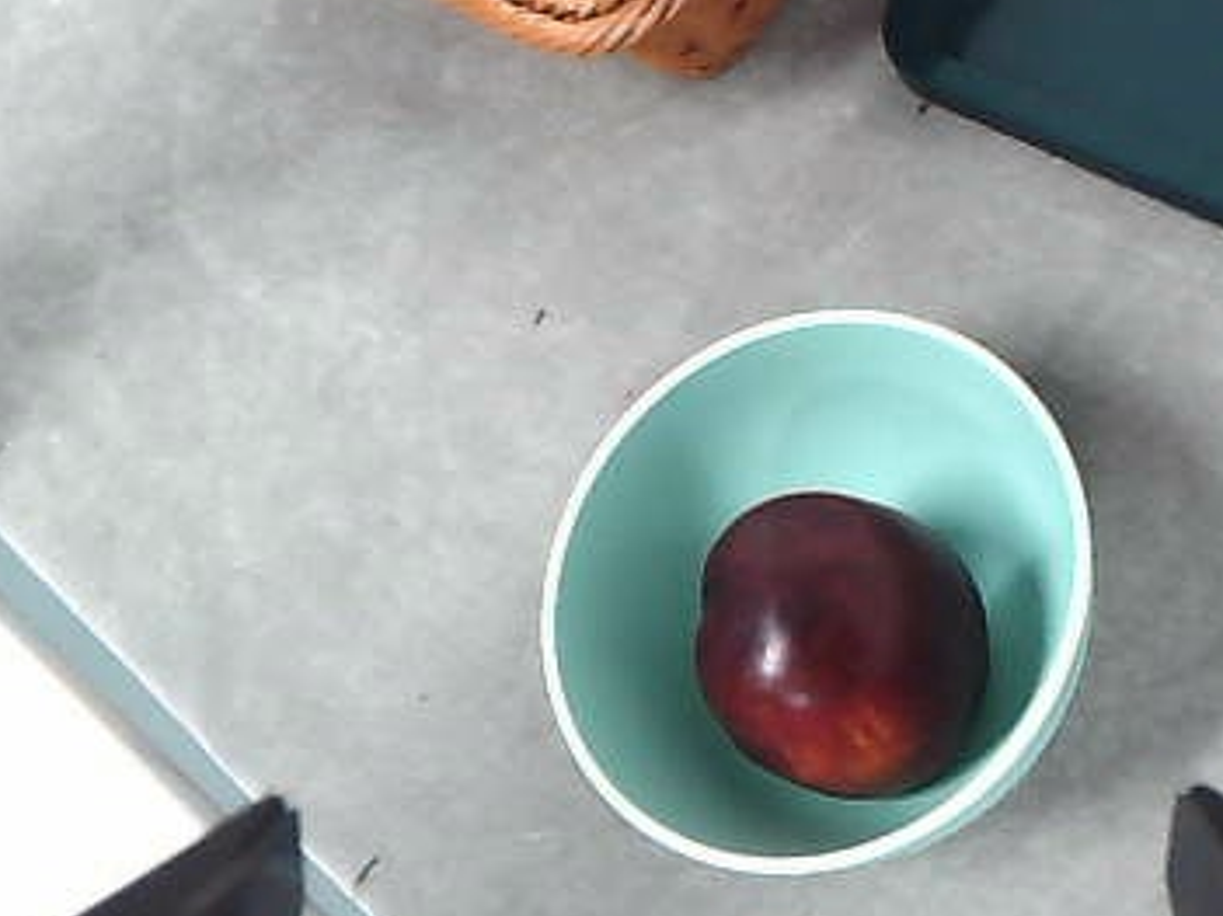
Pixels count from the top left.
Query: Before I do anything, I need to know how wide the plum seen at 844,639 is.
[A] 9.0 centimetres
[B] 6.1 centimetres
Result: [B] 6.1 centimetres
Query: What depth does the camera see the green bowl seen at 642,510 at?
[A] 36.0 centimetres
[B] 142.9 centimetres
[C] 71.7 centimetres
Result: [A] 36.0 centimetres
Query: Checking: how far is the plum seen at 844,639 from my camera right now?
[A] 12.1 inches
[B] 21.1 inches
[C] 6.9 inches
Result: [A] 12.1 inches
